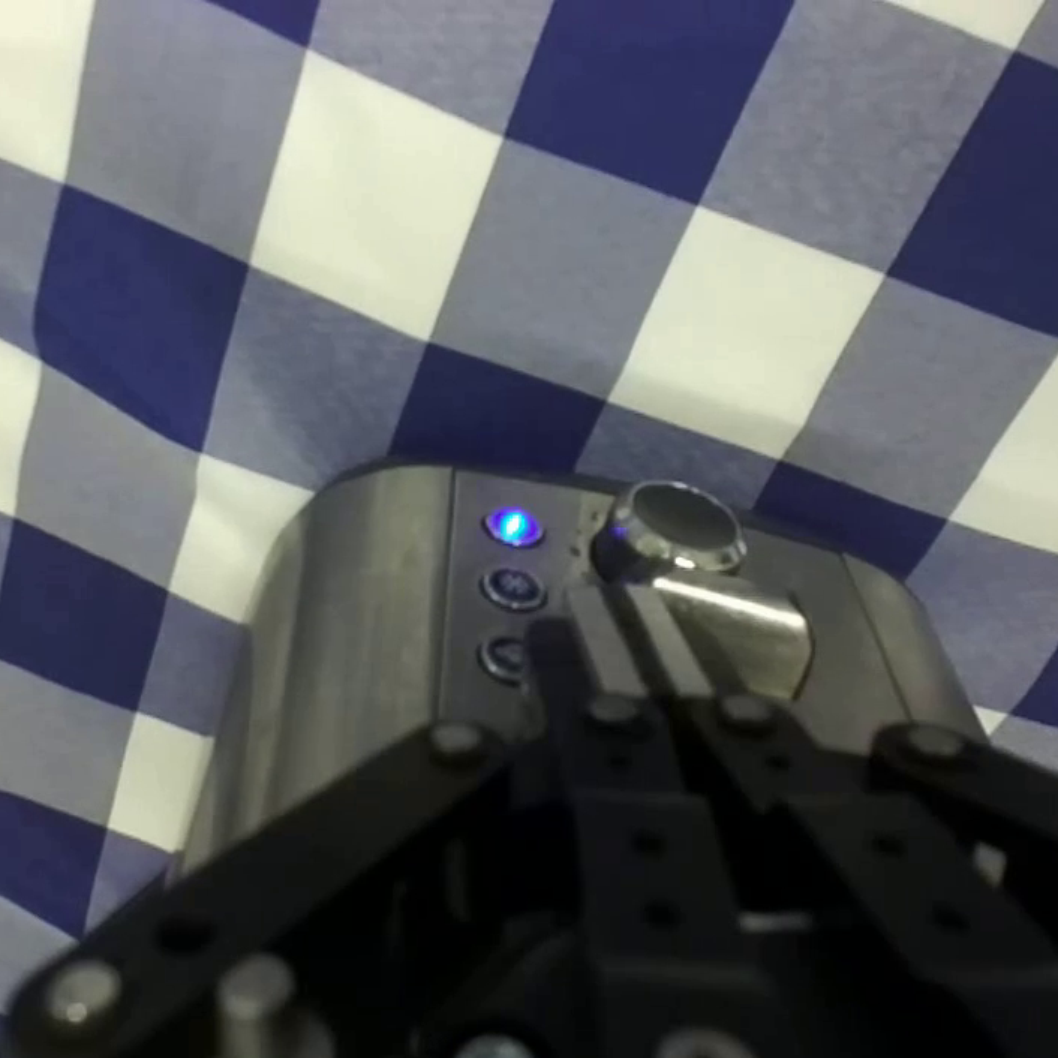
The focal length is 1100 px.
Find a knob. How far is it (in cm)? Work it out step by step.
Location: (667, 534)
Opposite edges: (597, 535), (737, 523)
Apparent size = √((737 − 597)² + (535 − 523)²) = 141 px
True size ≈ 2.6 cm
Distance = focal length × true size / apparent size = 1100 × 2.6 / 141 = 20.3 cm
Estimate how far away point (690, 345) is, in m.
0.238
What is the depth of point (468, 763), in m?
0.117
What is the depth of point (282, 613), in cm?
21.3
